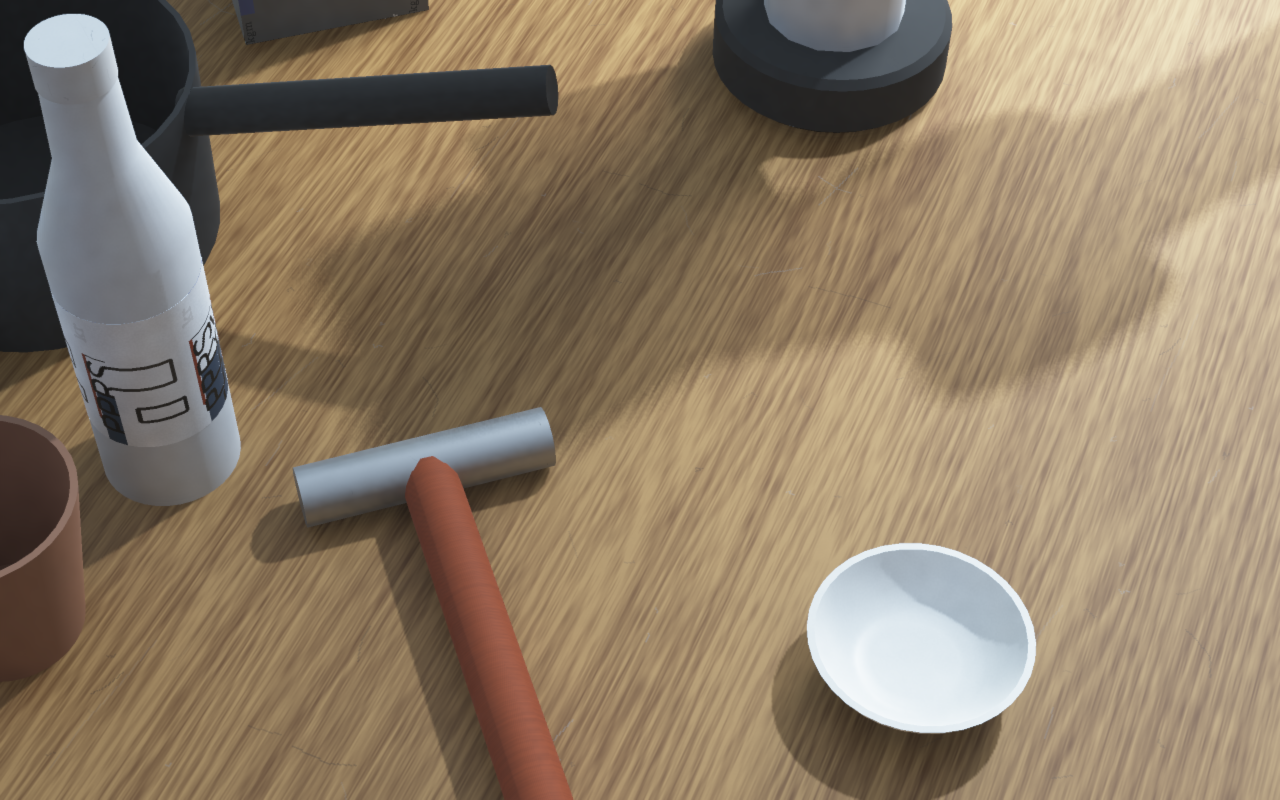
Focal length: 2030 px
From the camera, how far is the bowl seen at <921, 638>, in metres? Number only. 0.832
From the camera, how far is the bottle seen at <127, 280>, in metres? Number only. 0.775
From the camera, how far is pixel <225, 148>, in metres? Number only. 1.029
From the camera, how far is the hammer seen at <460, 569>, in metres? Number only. 0.826
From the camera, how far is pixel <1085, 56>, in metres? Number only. 1.084
